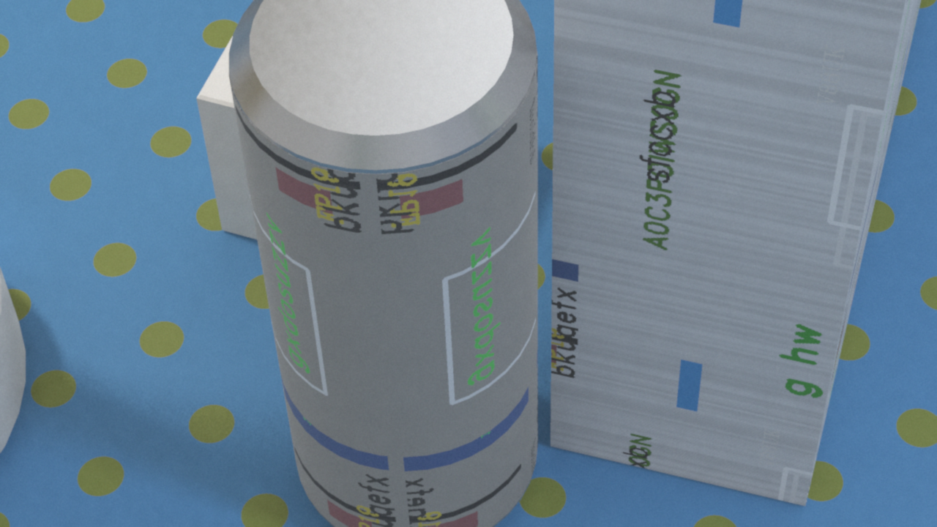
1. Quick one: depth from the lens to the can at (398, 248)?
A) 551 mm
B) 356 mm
B
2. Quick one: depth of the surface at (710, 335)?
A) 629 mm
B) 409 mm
B
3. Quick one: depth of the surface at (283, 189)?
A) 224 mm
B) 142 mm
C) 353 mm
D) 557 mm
C
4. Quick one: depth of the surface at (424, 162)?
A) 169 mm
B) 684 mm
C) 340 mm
C
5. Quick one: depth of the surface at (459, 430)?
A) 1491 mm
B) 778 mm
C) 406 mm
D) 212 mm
C
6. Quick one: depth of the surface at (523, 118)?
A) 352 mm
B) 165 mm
A
